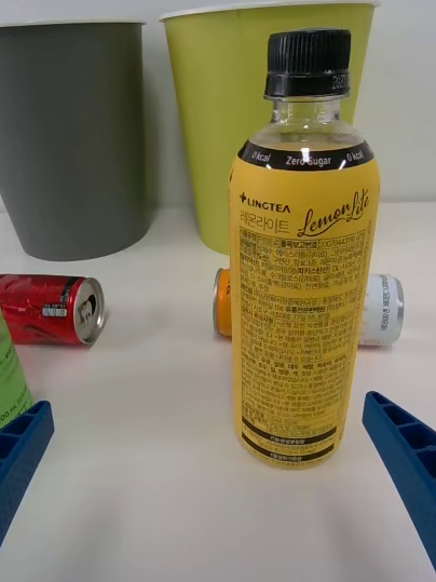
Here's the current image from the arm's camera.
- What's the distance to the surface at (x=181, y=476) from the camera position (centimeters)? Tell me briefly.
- From the lens, the surface at (x=181, y=476) is about 23.6 cm away.
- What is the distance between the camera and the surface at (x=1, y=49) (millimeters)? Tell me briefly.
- Relative to the camera, the surface at (x=1, y=49) sits at a depth of 341 mm.
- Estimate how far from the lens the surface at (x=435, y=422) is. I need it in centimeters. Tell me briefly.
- The surface at (x=435, y=422) sits 26.1 cm from the camera.
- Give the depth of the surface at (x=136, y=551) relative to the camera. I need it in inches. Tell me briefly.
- Seen from the camera, the surface at (x=136, y=551) lies at a depth of 7.9 in.
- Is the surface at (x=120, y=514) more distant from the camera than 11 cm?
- Yes
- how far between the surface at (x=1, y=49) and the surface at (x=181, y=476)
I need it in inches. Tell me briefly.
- As the crow flies, the surface at (x=1, y=49) to the surface at (x=181, y=476) is 14.1 in.
